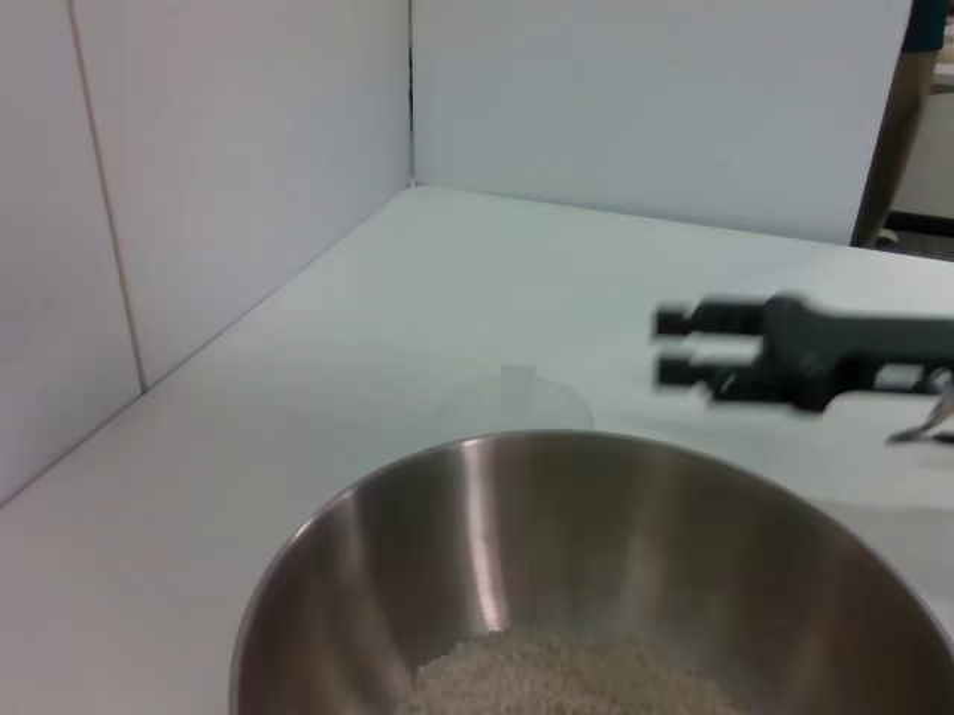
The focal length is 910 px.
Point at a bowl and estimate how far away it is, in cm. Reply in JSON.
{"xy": [598, 551], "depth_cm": 39.1}
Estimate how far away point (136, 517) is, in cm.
46.0
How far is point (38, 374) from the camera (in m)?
0.470
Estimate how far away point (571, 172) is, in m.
0.815
